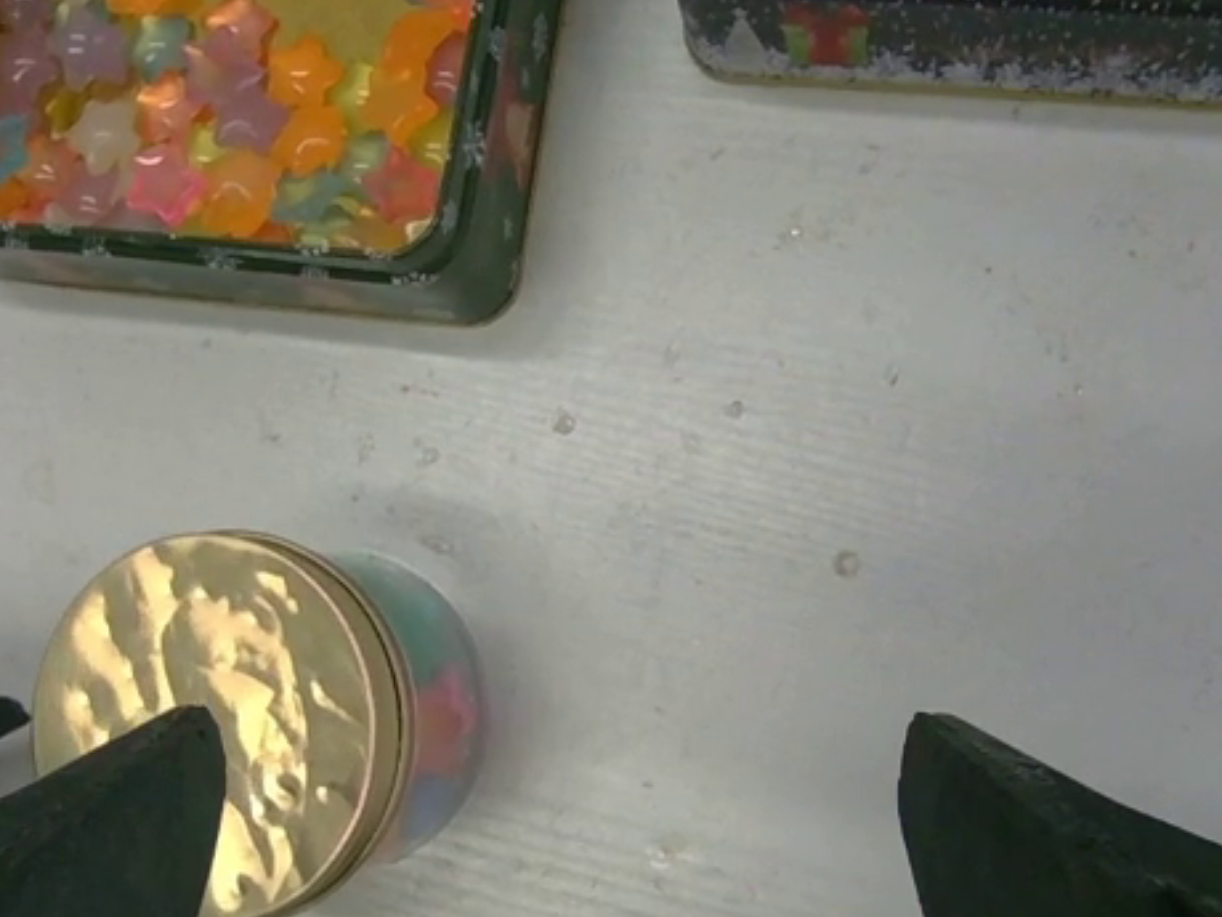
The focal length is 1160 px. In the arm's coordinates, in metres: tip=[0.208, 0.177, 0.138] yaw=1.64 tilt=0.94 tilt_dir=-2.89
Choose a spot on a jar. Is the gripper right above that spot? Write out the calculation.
Jar: at (261, 726)
Where the gripper would land: (701, 691)
Error right in the image ≈ -0.081 m
Error up in the image ≈ -0.005 m
Image right, in the arm's axes = (cos(yaw), sin(yaw)) = (cos(1.64), sin(1.64)) = (-0.069, 0.998)
Image up, in the arm's axes = (-sin(yaw), cos(yaw)) = (-0.998, -0.069)
Move = error right · image right + error up · image up = -0.081 · (-0.069, 0.998) + (-0.005) · (-0.998, -0.069) = (0.011, -0.080) m
New position = tip + move = (0.208, 0.177) + (0.011, -0.080) = (0.219, 0.097) m
Length of the move = √(0.011² + (-0.080)²) = 0.081 m
Lined up (within 0.02 m)? 0.081 ≥ 0.02, so no
